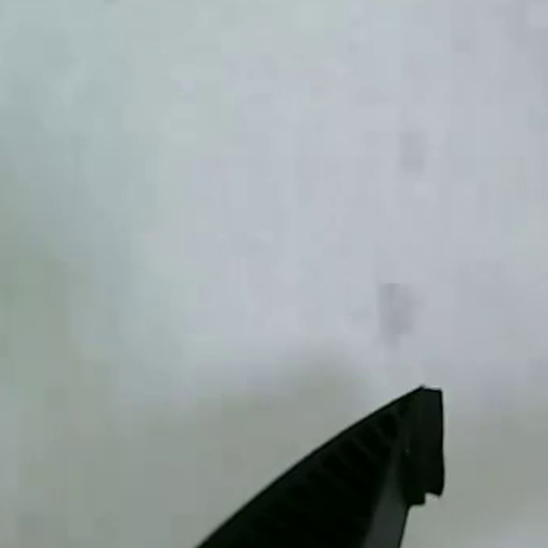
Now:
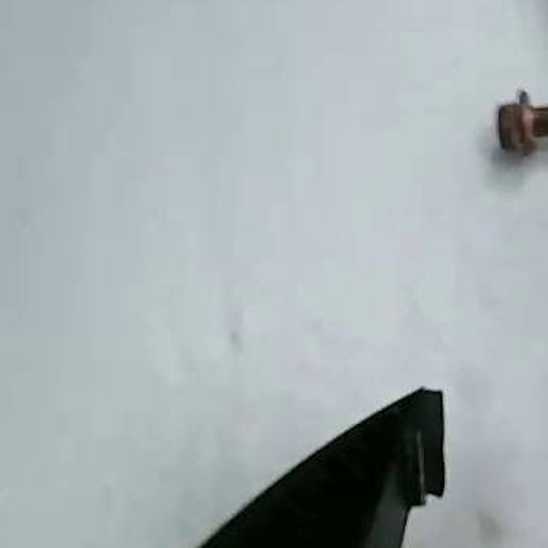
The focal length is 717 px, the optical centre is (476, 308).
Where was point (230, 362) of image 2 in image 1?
[105, 12]
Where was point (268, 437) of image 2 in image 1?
[134, 121]
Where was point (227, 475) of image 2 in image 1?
[66, 150]
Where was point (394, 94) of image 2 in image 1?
out of view
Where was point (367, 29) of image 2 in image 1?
out of view
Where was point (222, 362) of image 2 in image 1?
[95, 8]
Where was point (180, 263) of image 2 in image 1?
out of view
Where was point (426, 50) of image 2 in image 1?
out of view
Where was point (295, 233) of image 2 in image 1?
out of view
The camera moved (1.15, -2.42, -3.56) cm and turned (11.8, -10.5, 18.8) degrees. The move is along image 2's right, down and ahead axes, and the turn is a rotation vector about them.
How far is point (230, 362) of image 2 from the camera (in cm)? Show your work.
Same point in image 1: (105, 12)
Lens distortion: small
With the camera's turn undone = (105, 12) rotated by (-11.8, 10.5, -18.8) degrees = (226, 284)
Parallax in y = 284 - 362 = -78 px
Pixels from centre = 284 - 308 = -24 px
Depth = (focal length · move down - pixels from centre · move ahead) / parallax = (717 · (-2.42) - (-24) · (-3.56)) / (-78) = (-1735.14 - 85.44) / (-78) = -1820.58 / (-78) = 23.3 cm
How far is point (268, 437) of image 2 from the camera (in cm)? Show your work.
Same point in image 1: (134, 121)
Lens distortion: small
With the camera's turn undone = (134, 121) rotated by (-11.8, 10.5, -18.8) degrees = (272, 367)
Parallax in y = 367 - 437 = -70 px
Pixels from centre = 367 - 308 = 59 px
Depth = (focal length · move down - pixels from centre · move ahead) / parallax = (717 · (-2.42) - 59 · (-3.56)) / (-70) = (-1735.14 - (-210.04)) / (-70) = -1525.1 / (-70) = 21.8 cm
